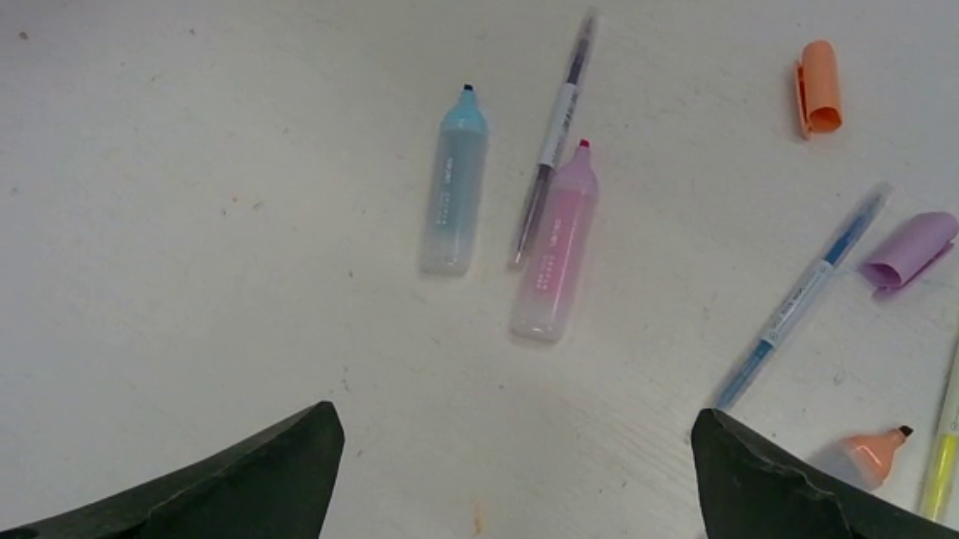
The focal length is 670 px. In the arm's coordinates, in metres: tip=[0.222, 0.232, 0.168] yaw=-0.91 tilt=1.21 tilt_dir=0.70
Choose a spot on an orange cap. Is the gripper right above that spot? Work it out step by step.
Orange cap: pixel (815, 73)
Spot straight below the gripper: (562, 496)
Offset right in the picture ≈ 0.126 m
Offset up in the picture ≈ 0.196 m
Picture right, in the arm's axes = (cos(yaw), sin(yaw)) = (cos(-0.91), sin(-0.91)) = (0.614, -0.790)
Picture up, in the arm's axes = (-sin(yaw), cos(yaw)) = (0.790, 0.614)
Move = offset right · picture right + offset up · picture up = 0.126 · (0.614, -0.790) + 0.196 · (0.790, 0.614) = (0.232, 0.021) m
New position = tip + move = (0.222, 0.232) + (0.232, 0.021) = (0.454, 0.253) m
Length of the move = √(0.232² + 0.021²) = 0.233 m
Lined up (within 0.02 m)? 0.233 ≥ 0.02, so no
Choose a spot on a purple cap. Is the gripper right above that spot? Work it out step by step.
Purple cap: pixel (924, 238)
Spot straight below the gripper: (562, 496)
Offset right in the picture ≈ 0.162 m
Offset up in the picture ≈ 0.108 m
Picture right, in the arm's axes = (cos(yaw), sin(yaw)) = (cos(-0.91), sin(-0.91)) = (0.614, -0.790)
Picture up, in the arm's axes = (-sin(yaw), cos(yaw)) = (0.790, 0.614)
Move = offset right · picture right + offset up · picture up = 0.162 · (0.614, -0.790) + 0.108 · (0.790, 0.614) = (0.185, -0.062) m
New position = tip + move = (0.222, 0.232) + (0.185, -0.062) = (0.407, 0.170) m
Length of the move = √(0.185² + (-0.062)²) = 0.195 m
Lined up (within 0.02 m)? 0.195 ≥ 0.02, so no
